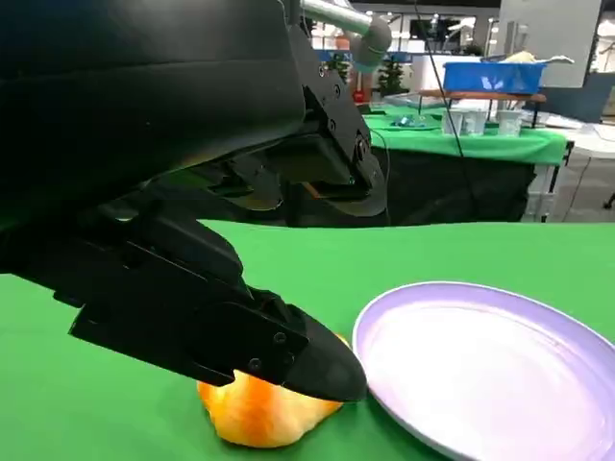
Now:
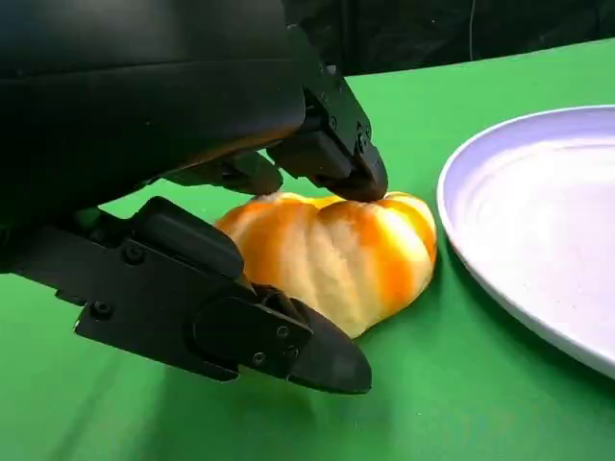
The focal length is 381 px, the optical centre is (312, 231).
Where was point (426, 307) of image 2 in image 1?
[344, 413]
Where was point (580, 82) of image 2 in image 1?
[451, 254]
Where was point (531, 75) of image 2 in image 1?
[421, 244]
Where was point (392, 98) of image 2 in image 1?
[325, 251]
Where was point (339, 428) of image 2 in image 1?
out of view
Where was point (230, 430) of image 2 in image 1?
out of view
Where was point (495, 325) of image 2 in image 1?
[385, 424]
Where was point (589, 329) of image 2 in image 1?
[435, 427]
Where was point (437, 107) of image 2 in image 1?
[357, 263]
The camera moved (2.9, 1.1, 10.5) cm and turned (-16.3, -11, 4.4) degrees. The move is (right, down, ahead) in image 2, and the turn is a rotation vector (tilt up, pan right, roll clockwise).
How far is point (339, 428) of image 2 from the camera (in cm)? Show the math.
In image 1: out of view, so can't triangulate
Estimated depth ≈ 12.6 cm
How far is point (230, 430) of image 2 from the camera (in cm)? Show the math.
In image 1: out of view, so can't triangulate
Estimated depth ≈ 13.1 cm
